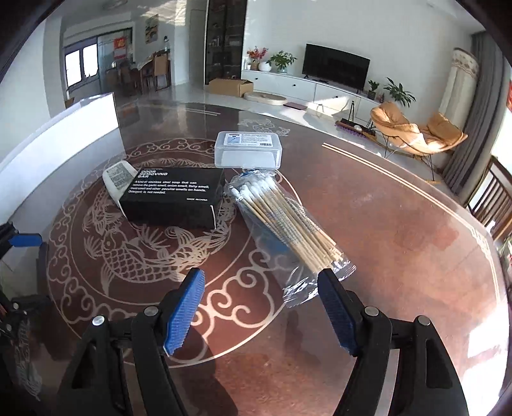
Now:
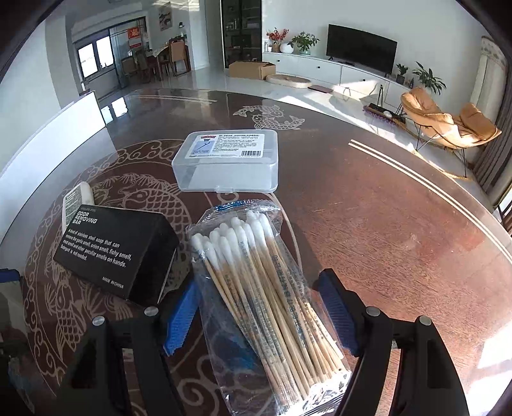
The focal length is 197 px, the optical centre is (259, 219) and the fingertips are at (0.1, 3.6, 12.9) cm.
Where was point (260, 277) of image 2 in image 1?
[277, 202]
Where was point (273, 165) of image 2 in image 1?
[280, 151]
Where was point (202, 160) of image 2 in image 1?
[235, 146]
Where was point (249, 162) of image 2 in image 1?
[265, 149]
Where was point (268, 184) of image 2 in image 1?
[275, 163]
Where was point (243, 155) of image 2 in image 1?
[261, 145]
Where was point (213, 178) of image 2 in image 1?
[241, 158]
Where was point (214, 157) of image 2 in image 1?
[243, 145]
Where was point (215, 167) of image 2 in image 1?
[243, 151]
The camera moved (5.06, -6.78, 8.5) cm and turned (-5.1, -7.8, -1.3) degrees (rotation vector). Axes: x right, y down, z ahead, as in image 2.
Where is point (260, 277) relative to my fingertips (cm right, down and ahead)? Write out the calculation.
Match in image 1: (277, 202)
Lens distortion: small
Corrected for the turn = (277, 202) rotated by (5.1, 7.8, 1.3) degrees = (306, 184)
Disparity in y = 184 − 277 = -93 px
Pixels from centre = 184 − 219 = -35 px
Depth = (focal length × move down − pixels from centre × move ahead) / disparity = (197 × (-6.78) − (-35) × 8.5) / (-93) = (-1335.66 − (-297.5)) / (-93) = -1038.16 / (-93) = 11.2 cm
Right of the camera = (x − centre x) × depth / focal length = (260 − 259) × 11.2 / 197 = 0.1 cm
Down from the camera = (y − centre y) × depth / focal length = (277 − 219) × 11.2 / 197 = 3.3 cm
Offset = (right, down, depth) − fingertips = (0.1, 3.3, 11.2) − (0.1, 3.6, 12.9) = (0.0, -0.3, -1.7) cm
Between the fingers? yes
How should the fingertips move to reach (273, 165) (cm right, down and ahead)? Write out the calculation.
Match in image 1: (280, 151)
Lens distortion: small
Corrected for the turn = (280, 151) rotated by (5.1, 7.8, 1.3) degrees = (311, 129)
Disparity in x = 311 − 273 = 38 px
Pixels from centre = 311 − 259 = 52 px
Depth = (focal length × move right − pixels from centre × move ahead) / disparity = (197 × 5.06 − 52 × 8.5) / 38 = (996.82 − 442) / 38 = 554.82 / 38 = 14.6 cm
Right of the camera = (x − centre x) × depth / focal length = (273 − 259) × 14.6 / 197 = 1.0 cm
Down from the camera = (y − centre y) × depth / focal length = (165 − 219) × 14.6 / 197 = -4.0 cm
Offset = (right, down, depth) − fingertips = (1.0, -4.0, 14.6) − (0.1, 3.6, 12.9) = (0.9, -7.6, 1.7) cm
Between the fingers? no
